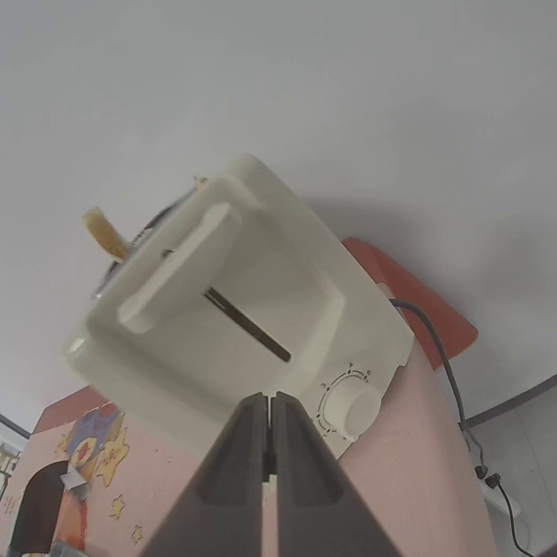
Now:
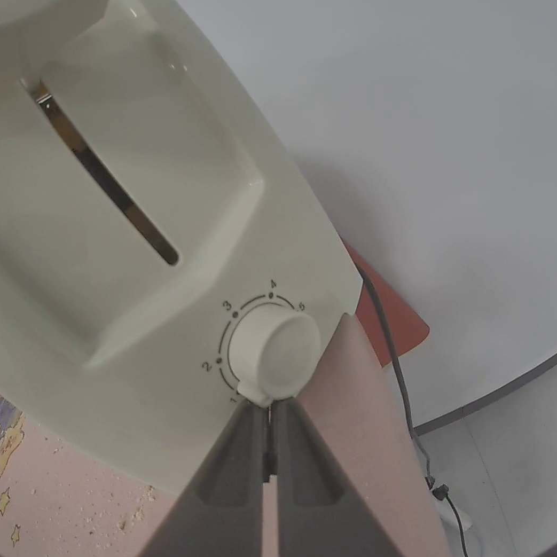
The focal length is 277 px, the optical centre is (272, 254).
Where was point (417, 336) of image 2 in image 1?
[467, 340]
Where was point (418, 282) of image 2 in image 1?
[464, 289]
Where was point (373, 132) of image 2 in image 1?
[416, 167]
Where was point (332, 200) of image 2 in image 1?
[383, 228]
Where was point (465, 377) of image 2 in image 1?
[514, 369]
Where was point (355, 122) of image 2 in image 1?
[400, 160]
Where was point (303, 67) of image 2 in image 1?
[350, 118]
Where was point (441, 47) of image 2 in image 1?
[473, 82]
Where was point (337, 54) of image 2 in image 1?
[379, 103]
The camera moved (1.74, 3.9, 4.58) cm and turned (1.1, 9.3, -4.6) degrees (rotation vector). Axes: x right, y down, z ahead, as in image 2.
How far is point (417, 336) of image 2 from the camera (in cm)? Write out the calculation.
Match in image 1: (467, 340)
Lens distortion: too large to triangulate
Estimated depth ≈ 33.8 cm
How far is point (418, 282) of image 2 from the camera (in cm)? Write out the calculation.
Match in image 1: (464, 289)
Lens distortion: too large to triangulate
Estimated depth ≈ 32.9 cm
